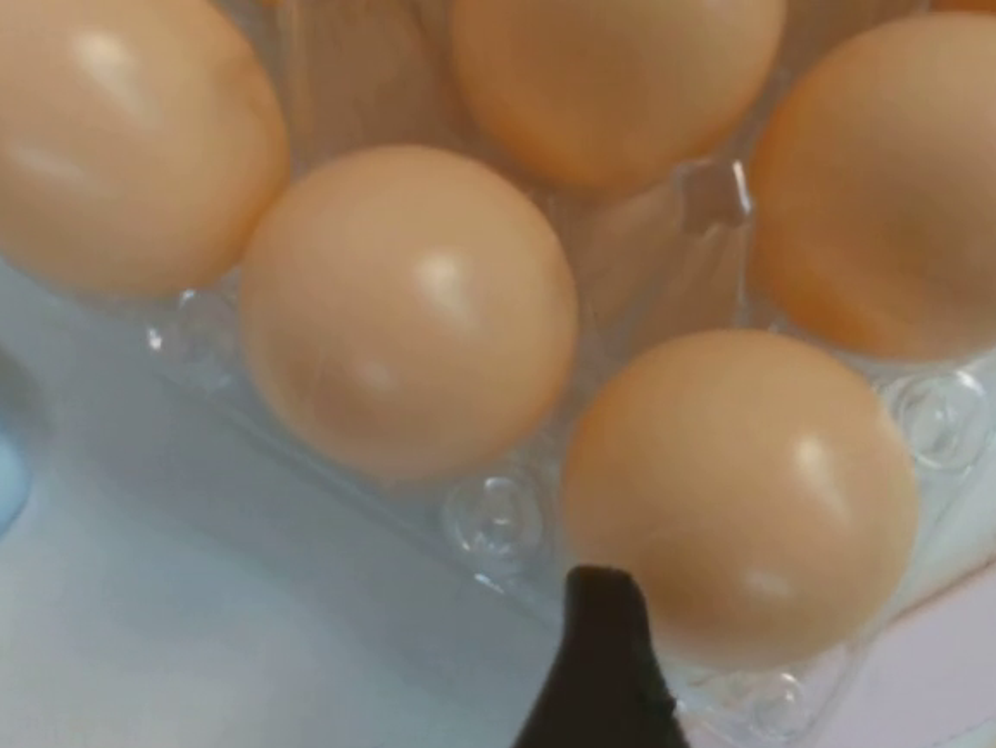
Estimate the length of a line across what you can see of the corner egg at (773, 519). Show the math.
Real size ≈ 4.2 cm
Opposite edges: (622, 372), (870, 614)
Size in the image = √((870 − 622)² + (614 − 372)²) = 347 px
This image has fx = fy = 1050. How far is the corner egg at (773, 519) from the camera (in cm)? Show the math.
Distance from the camera = focal length × real size / size in the image = 1050 × 4.2 / 347 = 12.7 cm
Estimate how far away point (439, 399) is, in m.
0.128
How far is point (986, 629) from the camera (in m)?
0.175
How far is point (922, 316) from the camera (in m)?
0.131
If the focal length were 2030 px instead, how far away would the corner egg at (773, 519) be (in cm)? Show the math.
Distance from the camera = focal length × real size / size in the image = 2030 × 4.2 / 347 = 24.6 cm
